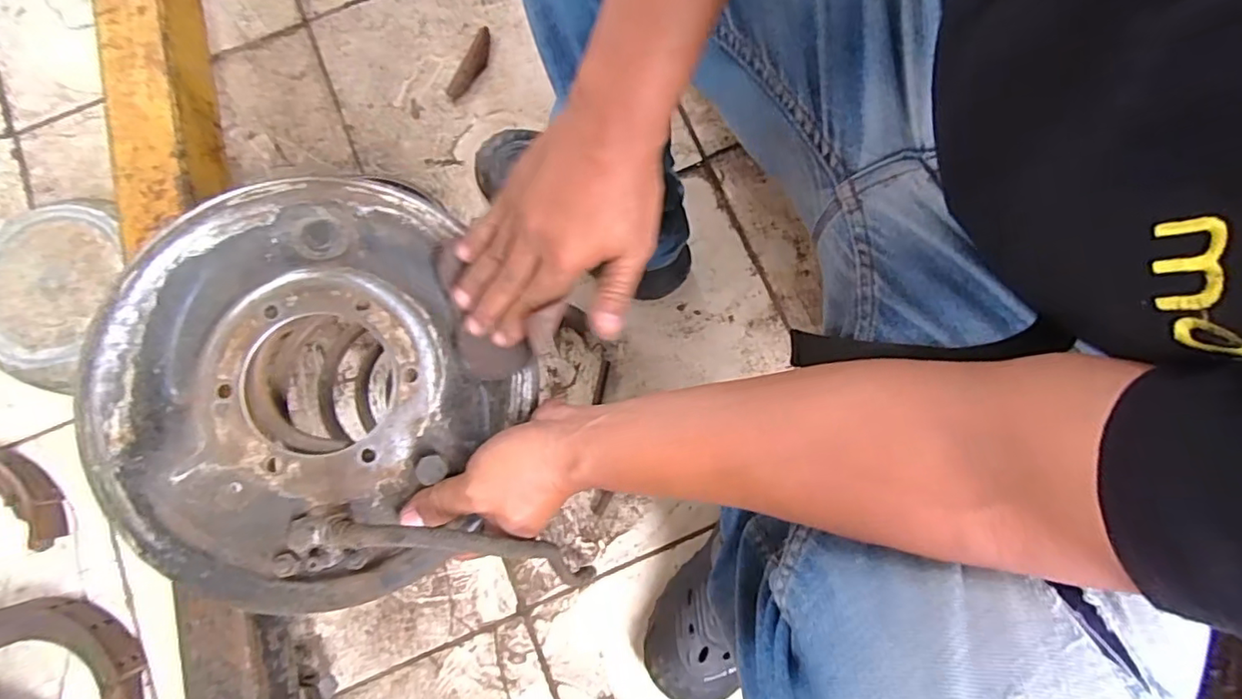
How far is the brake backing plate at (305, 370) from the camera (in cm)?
37.5
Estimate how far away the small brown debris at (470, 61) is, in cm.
77.2
